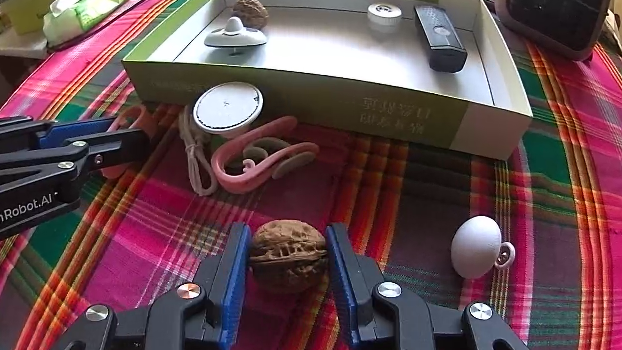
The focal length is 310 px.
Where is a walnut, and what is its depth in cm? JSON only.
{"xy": [288, 257], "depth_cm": 10.4}
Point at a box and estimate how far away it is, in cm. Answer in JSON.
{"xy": [371, 83], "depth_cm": 13.3}
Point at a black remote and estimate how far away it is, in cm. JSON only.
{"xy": [435, 29], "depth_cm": 18.4}
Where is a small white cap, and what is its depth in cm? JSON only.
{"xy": [227, 109], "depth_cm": 14.1}
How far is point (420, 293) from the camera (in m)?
0.11
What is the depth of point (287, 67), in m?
0.20
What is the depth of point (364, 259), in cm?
9.5
